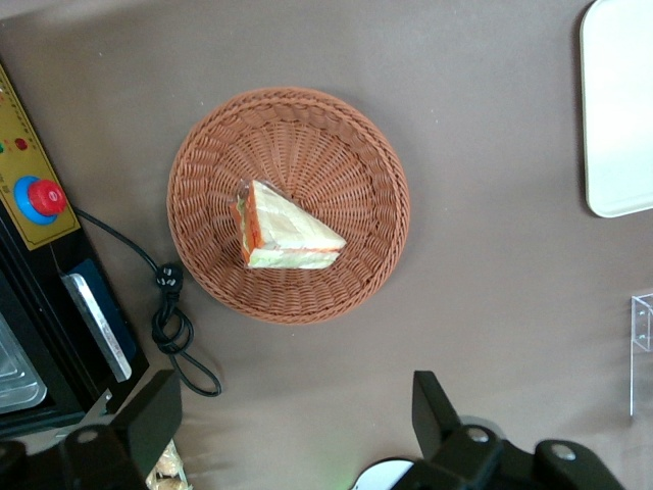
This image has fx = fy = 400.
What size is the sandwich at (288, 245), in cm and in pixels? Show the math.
Physical size ≈ 13.7 cm
Edge pixels: (232, 208), (320, 267)
Size in the image = √((320 − 232)² + (267 − 208)²) = 106 px
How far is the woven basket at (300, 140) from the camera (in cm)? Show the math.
Physical size ≈ 29.0 cm
Edge pixels: (167, 206), (408, 206)
Size in the image = 408 − 167 = 241 px
Distance = focal length × physical size ÷ size in the image = 400 × 29.0 ÷ 241 = 48.1 cm
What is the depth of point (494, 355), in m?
0.603
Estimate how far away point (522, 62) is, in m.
0.470
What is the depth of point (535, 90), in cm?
48.0
